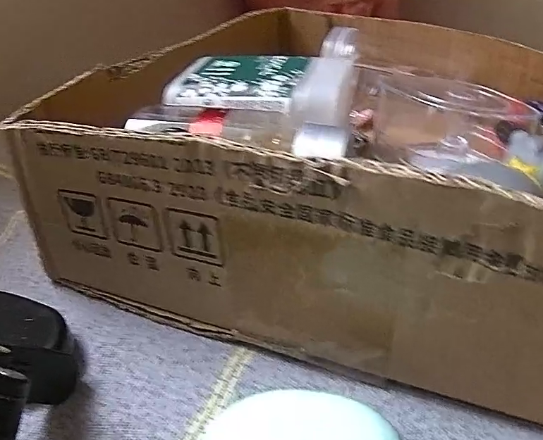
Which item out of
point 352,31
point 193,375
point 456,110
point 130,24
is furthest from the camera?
point 130,24

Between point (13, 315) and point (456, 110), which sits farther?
point (456, 110)

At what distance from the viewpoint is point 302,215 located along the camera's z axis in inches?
5.62

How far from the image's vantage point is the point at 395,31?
33.4 centimetres

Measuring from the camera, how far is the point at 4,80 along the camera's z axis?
1.464ft

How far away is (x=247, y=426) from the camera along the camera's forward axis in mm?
132

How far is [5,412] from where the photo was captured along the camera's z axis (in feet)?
0.354

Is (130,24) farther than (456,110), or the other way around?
(130,24)

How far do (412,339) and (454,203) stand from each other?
48mm

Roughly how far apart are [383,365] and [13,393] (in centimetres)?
11.0

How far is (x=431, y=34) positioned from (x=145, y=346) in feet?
0.880

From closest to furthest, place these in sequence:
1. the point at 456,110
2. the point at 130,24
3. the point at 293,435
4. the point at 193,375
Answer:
the point at 293,435, the point at 193,375, the point at 456,110, the point at 130,24

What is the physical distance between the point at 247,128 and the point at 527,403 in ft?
0.465

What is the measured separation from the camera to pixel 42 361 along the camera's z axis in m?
0.152

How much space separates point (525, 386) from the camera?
0.138 meters

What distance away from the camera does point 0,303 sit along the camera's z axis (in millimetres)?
189

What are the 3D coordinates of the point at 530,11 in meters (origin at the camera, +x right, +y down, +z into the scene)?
(0.481, -0.434, 0.879)

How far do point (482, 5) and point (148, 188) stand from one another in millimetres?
971

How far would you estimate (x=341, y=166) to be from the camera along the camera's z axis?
0.428 feet

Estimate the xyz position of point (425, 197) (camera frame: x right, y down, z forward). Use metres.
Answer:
(0.037, -0.006, 0.124)

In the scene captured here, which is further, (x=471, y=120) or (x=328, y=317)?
(x=471, y=120)

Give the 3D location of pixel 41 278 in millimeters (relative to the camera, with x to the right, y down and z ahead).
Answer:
(-104, 22, 220)

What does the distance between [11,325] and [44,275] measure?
0.150 feet
